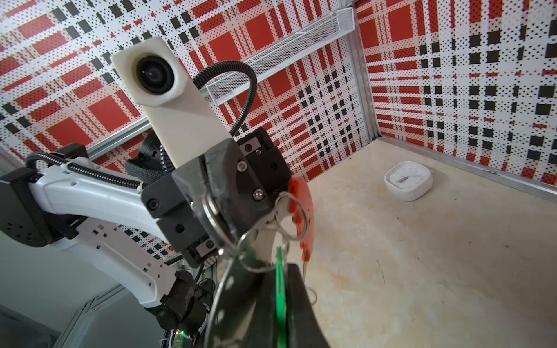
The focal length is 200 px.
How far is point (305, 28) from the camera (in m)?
0.604
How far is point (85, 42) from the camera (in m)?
0.477
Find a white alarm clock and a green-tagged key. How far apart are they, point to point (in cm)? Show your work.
White alarm clock: pixel (409, 180), depth ≈ 49.7 cm
Green-tagged key: pixel (281, 293), depth ≈ 7.0 cm
Gap across the image ≈ 32.5 cm
Depth gap = 49.7 − 7.0 = 42.7 cm
Total distance = √(gap across the image² + depth gap²) = √(32.5² + 42.7²) = 53.7 cm
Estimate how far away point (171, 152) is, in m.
0.141
